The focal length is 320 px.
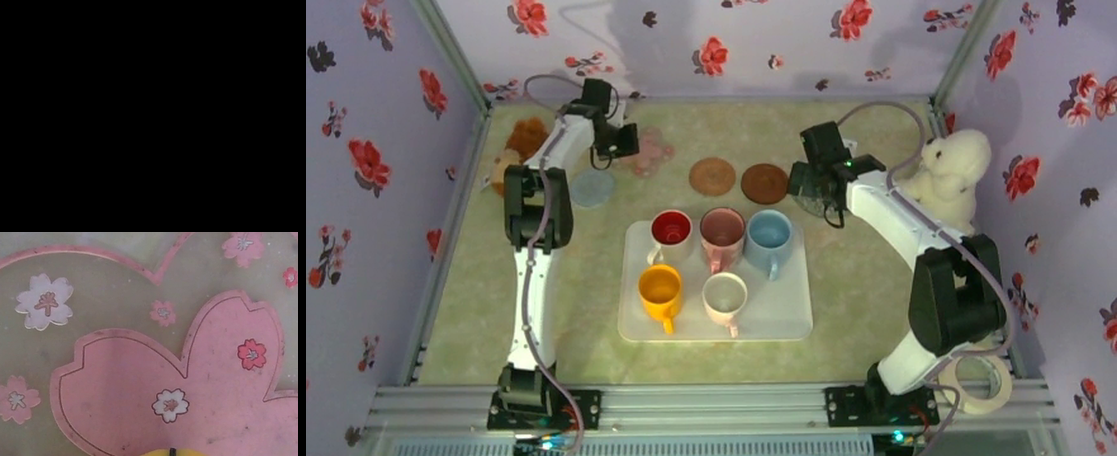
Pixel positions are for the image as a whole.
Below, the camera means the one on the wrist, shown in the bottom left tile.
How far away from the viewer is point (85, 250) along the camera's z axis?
0.289ft

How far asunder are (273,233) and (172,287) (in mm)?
42

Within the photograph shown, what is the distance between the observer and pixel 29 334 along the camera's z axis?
0.09 m

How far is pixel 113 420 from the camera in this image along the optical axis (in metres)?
0.09

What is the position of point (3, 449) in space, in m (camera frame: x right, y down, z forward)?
(-0.038, 0.027, 0.084)

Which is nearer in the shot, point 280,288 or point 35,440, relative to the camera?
point 35,440

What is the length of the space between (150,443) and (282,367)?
53 mm

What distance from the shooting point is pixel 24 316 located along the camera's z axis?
0.08 m

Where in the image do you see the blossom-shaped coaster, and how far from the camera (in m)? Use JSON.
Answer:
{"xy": [162, 381], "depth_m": 0.096}

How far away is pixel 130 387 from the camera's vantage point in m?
0.09

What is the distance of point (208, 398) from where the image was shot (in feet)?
0.33

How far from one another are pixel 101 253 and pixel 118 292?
1.2 centimetres

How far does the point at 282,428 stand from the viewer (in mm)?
109

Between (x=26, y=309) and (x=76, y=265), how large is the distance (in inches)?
0.68

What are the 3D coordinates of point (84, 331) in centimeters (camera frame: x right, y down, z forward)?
(-1.8, -0.3, 8.8)

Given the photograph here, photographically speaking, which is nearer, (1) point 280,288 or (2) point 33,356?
(2) point 33,356

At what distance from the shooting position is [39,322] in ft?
0.28

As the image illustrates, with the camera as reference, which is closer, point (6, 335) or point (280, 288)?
point (6, 335)
